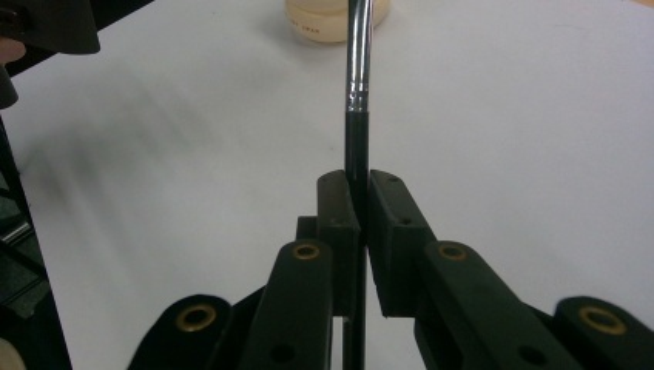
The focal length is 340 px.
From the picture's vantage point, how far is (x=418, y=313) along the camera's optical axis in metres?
0.077

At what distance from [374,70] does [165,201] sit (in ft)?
0.669

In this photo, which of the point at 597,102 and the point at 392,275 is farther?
the point at 597,102

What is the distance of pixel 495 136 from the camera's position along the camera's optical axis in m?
0.238

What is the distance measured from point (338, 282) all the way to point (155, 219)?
0.225 metres

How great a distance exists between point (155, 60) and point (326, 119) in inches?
8.30

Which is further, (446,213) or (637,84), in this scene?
(637,84)

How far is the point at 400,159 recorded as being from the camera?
0.243m

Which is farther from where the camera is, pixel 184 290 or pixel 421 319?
pixel 184 290

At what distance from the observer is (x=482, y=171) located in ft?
0.744

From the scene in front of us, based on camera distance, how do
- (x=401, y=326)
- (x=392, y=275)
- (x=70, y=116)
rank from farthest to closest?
(x=70, y=116) → (x=401, y=326) → (x=392, y=275)

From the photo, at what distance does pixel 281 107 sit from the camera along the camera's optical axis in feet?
0.946

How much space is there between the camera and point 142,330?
217mm

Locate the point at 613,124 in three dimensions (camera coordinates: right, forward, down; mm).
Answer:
(196, 227, -42)

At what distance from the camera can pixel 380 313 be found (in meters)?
0.195

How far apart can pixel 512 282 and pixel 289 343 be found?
18.3 cm

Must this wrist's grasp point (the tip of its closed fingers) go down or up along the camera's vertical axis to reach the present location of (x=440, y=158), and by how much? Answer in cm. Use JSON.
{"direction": "up", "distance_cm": 2.8}

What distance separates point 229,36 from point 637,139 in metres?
0.356

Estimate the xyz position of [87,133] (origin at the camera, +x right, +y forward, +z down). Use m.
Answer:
(-0.226, 0.315, -0.050)

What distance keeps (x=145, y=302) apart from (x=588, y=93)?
0.346m

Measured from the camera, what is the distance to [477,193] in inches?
8.67

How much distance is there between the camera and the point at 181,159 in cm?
28.1

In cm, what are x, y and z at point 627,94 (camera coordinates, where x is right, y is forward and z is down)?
(21.4, 23.6, -6.5)

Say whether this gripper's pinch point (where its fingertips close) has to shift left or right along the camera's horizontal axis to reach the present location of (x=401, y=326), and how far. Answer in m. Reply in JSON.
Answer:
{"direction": "right", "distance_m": 0.034}

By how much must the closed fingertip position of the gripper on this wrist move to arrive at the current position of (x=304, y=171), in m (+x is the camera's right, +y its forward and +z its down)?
(-0.025, 0.140, -0.019)

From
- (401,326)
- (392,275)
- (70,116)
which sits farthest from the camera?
(70,116)

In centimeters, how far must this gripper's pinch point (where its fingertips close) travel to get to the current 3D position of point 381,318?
10.9
